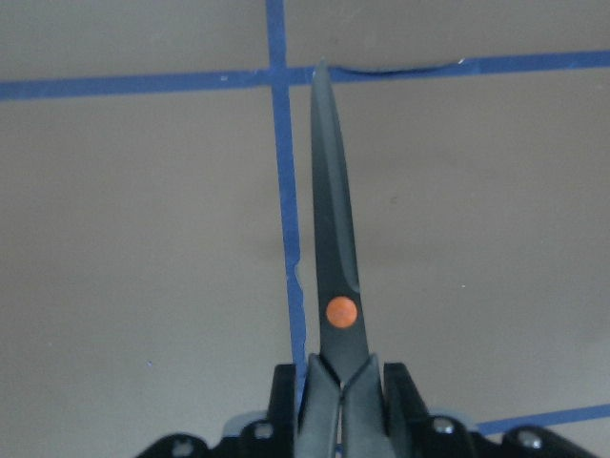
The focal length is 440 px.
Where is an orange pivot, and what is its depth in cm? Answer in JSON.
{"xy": [341, 310], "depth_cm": 14.7}
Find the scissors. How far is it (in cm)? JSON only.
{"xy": [350, 417], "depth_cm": 14.1}
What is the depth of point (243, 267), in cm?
26.8
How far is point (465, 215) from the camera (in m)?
0.277
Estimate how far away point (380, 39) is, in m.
0.256
